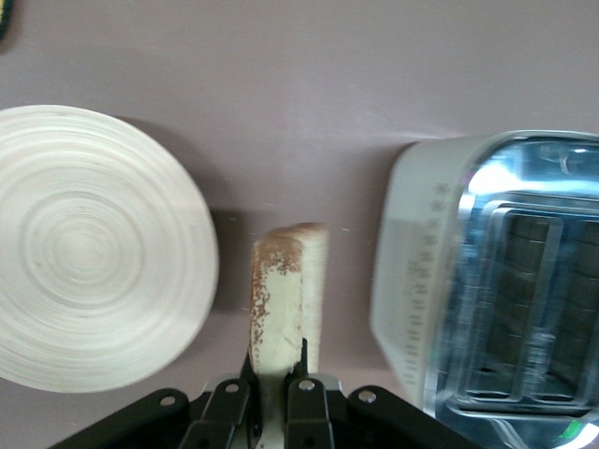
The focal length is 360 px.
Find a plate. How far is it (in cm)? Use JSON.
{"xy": [94, 246], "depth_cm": 39.6}
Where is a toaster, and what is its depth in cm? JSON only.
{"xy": [495, 281], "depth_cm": 25.0}
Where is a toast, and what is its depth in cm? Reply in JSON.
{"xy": [285, 299], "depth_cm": 12.4}
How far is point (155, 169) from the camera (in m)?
0.37
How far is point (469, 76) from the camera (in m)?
0.40
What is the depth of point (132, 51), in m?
0.37
